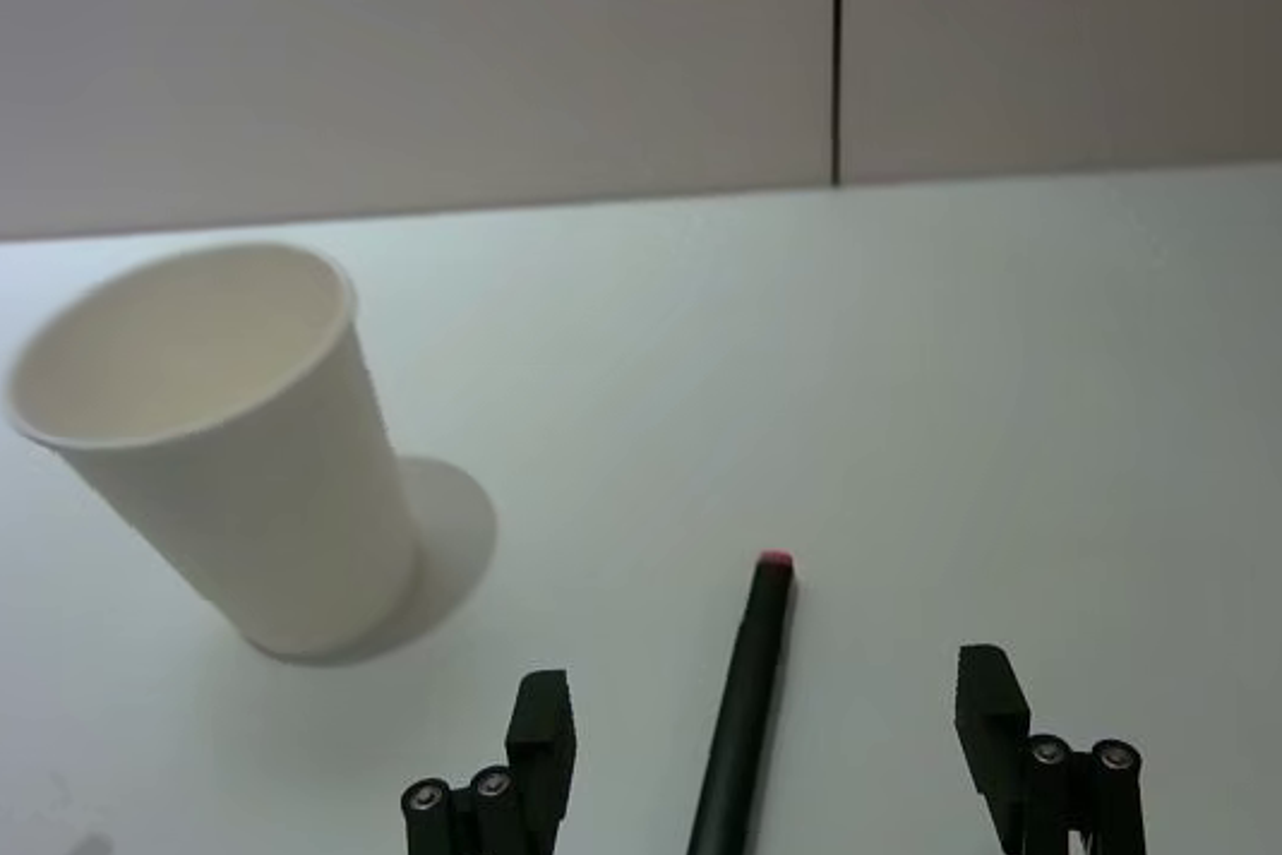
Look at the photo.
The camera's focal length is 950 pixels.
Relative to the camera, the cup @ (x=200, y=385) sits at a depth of 29.0 centimetres.
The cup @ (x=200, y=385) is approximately 8.3 centimetres in width.
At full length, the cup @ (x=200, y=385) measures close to 12.3 centimetres.
